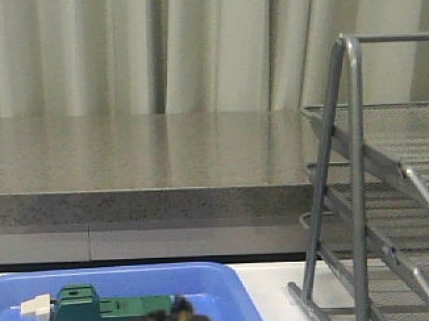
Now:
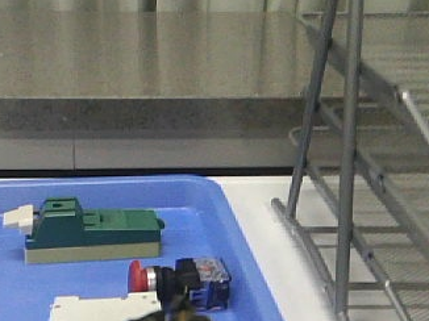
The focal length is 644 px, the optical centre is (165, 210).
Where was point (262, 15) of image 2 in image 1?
[267, 113]
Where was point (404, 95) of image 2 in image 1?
[408, 171]
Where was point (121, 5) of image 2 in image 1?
[132, 110]
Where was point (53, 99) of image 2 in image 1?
[69, 193]
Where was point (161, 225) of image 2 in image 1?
hidden
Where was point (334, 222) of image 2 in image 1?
[353, 302]
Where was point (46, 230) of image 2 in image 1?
[63, 319]
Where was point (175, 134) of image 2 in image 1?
[188, 224]
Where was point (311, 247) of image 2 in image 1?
out of view
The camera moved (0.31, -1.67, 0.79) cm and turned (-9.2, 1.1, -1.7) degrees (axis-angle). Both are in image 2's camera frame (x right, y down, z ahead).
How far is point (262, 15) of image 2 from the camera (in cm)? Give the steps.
In image 1: (267, 113)
Lens distortion: small
With the camera's turn undone = (267, 113) rotated by (9.2, -1.1, 1.7) degrees = (262, 7)
Shift in y = 7 - 15 = -8 px, too small to triangulate
Depth ≈ 121.7 cm
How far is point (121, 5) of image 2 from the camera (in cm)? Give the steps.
In image 1: (132, 110)
Lens distortion: small
With the camera's turn undone = (132, 110) rotated by (9.2, -1.1, 1.7) degrees = (123, -1)
Shift in y = -1 - 5 = -6 px, too small to triangulate
Depth ≈ 124.0 cm
